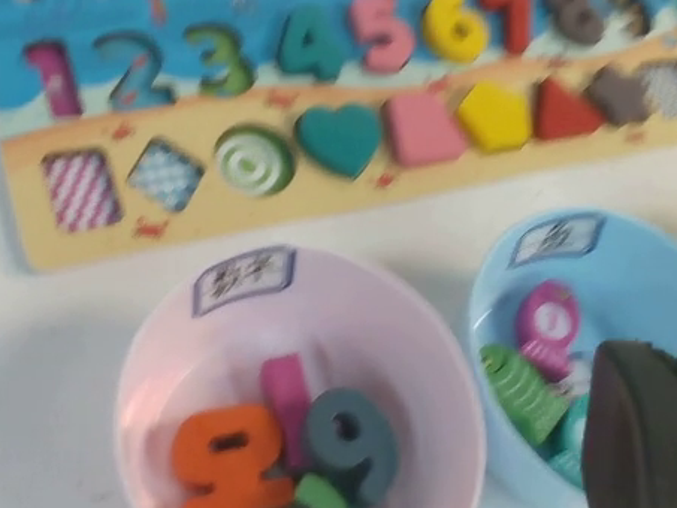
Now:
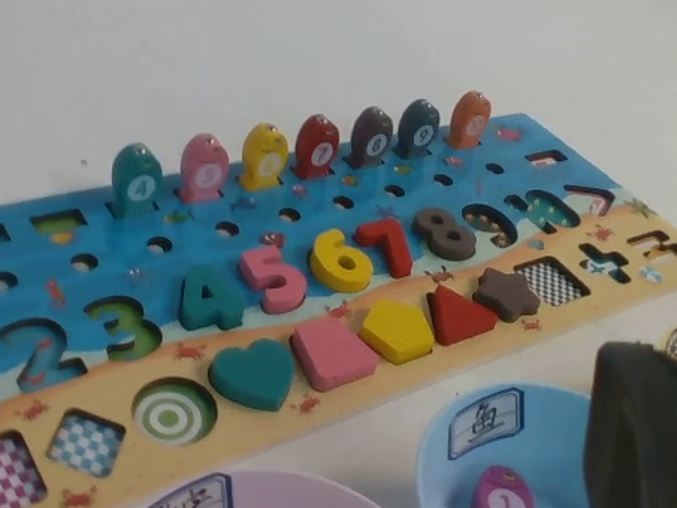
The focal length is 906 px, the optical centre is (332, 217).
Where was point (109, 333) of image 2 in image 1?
[205, 64]
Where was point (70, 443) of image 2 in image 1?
[151, 171]
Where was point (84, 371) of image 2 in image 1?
[174, 100]
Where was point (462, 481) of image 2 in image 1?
[515, 287]
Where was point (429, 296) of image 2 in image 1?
[537, 84]
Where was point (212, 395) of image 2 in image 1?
[294, 150]
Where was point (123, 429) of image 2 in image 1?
[203, 167]
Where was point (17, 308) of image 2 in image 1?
[117, 16]
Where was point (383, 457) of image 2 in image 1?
[446, 246]
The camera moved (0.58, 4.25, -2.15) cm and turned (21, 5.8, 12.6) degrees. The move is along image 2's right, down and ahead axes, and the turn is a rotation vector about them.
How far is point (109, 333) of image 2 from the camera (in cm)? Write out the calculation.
In image 1: (205, 64)
Lens distortion: small
With the camera's turn undone = (205, 64) rotated by (-21, -5.8, -12.6) degrees = (113, 441)
Shift in y = 441 - 333 = 108 px
Pixels from centre = 441 - 217 = 224 px
Depth = (focal length * move down - pixels from centre * move ahead) / shift = (906 * 4.25 - 224 * (-2.15)) / 108 = (3850.5 - (-481.6)) / 108 = 4332.1 / 108 = 40.1 cm
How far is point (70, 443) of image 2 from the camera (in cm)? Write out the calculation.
In image 1: (151, 171)
Lens distortion: small
With the camera's turn undone = (151, 171) rotated by (-21, -5.8, -12.6) degrees = (72, 570)
Shift in y = 570 - 443 = 127 px
Pixels from centre = 570 - 217 = 353 px
Depth = (focal length * move down - pixels from centre * move ahead) / shift = (906 * 4.25 - 353 * (-2.15)) / 127 = (3850.5 - (-758.95)) / 127 = 4609.45 / 127 = 36.3 cm
